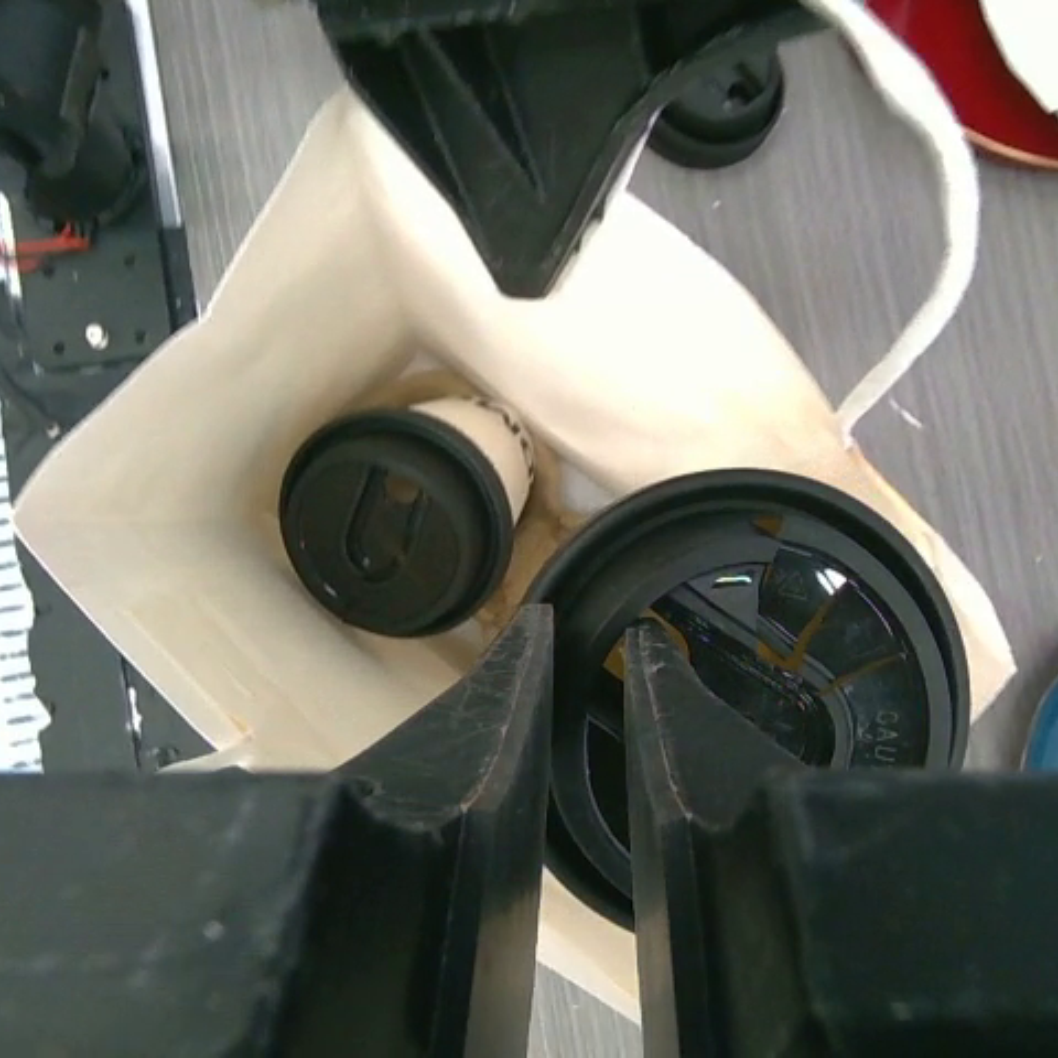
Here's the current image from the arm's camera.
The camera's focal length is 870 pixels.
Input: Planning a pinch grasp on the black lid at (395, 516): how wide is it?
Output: approximately 8.3 cm
